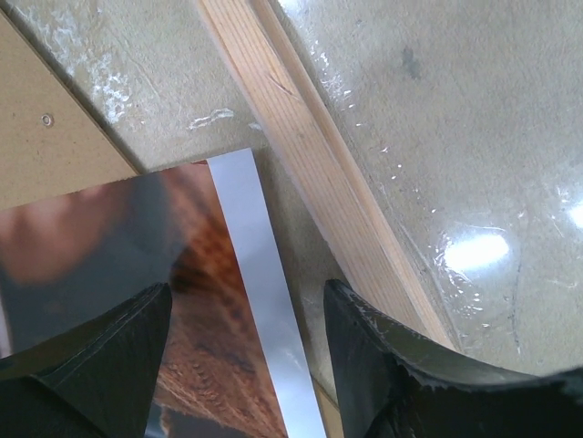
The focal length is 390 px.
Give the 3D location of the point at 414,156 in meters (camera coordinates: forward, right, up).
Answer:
(0.136, 0.042, 0.021)

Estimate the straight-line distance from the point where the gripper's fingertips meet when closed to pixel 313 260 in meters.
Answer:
0.027

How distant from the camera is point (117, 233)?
148mm

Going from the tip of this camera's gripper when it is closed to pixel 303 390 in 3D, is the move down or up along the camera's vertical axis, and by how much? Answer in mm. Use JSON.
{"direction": "down", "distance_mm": 43}

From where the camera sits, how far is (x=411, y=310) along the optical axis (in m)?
0.147

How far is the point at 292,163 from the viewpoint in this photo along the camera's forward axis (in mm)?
137

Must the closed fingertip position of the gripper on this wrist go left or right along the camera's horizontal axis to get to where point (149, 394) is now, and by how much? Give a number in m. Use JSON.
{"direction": "left", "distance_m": 0.026}

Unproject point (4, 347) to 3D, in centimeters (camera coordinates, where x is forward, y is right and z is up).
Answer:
(16.9, -13.1, -5.9)

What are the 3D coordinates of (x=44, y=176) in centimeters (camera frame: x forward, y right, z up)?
(14.5, -9.6, 1.6)

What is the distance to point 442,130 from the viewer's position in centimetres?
13.4

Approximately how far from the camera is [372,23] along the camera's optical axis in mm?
127

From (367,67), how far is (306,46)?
21 mm

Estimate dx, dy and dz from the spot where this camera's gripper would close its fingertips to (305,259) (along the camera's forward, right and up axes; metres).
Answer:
(0.002, 0.022, 0.011)

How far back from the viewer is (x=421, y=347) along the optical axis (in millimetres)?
84

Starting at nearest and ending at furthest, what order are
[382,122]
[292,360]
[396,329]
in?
[396,329] → [382,122] → [292,360]

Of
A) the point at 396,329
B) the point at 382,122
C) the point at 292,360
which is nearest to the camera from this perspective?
the point at 396,329

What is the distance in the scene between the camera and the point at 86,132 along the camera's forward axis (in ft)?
0.457

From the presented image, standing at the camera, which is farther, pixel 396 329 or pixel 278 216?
pixel 278 216

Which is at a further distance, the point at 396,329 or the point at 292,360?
the point at 292,360

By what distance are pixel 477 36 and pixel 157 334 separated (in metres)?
0.139

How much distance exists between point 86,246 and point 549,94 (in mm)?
173

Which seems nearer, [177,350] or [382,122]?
[382,122]

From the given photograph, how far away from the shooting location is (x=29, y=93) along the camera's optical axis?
0.451ft

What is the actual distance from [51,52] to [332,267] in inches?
5.13

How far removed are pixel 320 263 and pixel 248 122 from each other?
0.190 ft

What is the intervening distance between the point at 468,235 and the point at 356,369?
7.0 cm

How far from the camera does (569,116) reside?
0.425 ft
